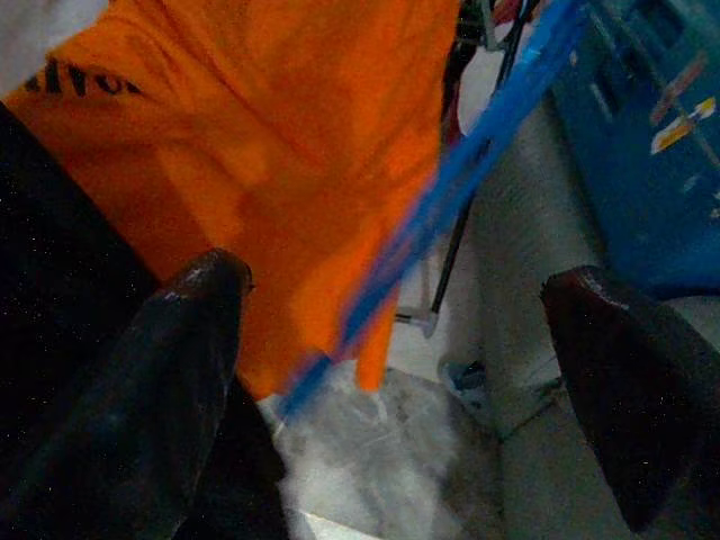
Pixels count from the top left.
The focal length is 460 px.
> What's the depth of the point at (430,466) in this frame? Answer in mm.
About 786 millimetres.
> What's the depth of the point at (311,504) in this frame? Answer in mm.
About 726 millimetres.
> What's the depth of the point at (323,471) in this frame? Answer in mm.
About 760 millimetres.
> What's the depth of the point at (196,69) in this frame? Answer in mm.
About 221 millimetres.
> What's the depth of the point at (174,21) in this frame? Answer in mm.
About 207 millimetres.
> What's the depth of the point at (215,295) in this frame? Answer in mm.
About 81 millimetres.
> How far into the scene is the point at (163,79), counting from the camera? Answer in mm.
About 213 millimetres.
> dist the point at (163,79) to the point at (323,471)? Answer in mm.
About 696 millimetres.
